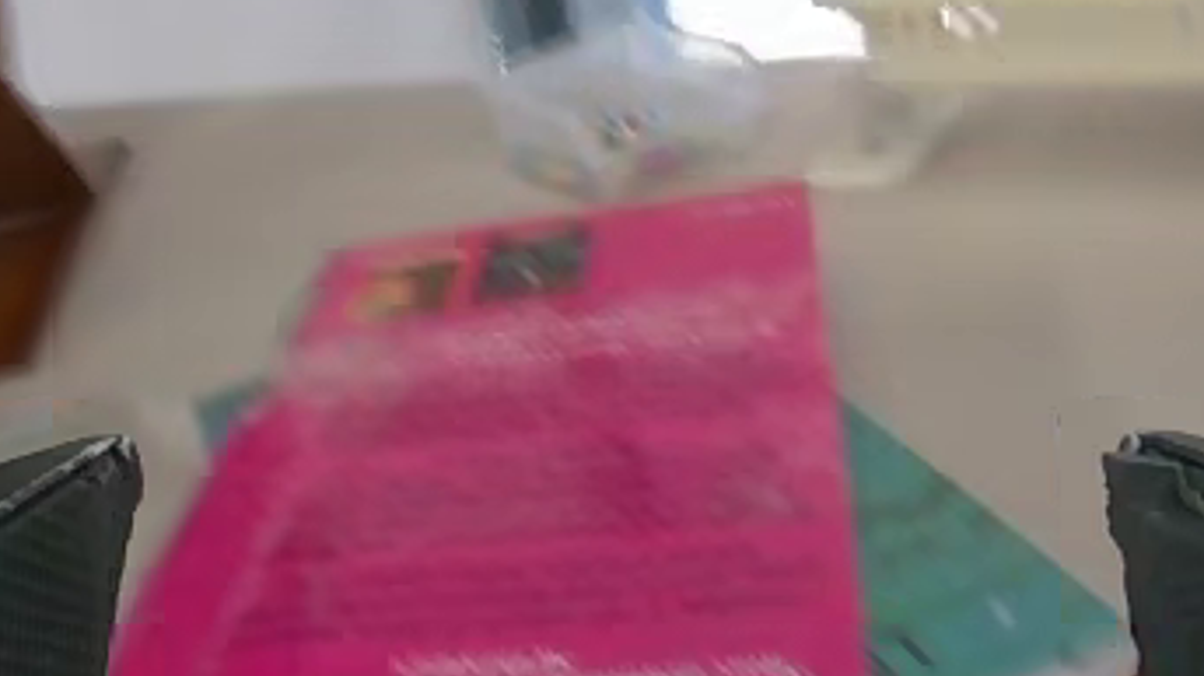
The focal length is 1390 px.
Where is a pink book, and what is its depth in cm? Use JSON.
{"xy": [512, 572], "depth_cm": 27.6}
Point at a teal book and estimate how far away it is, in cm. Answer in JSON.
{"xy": [995, 649], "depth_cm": 27.5}
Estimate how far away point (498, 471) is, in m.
0.313
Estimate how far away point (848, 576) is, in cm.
25.3
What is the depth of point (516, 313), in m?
0.383
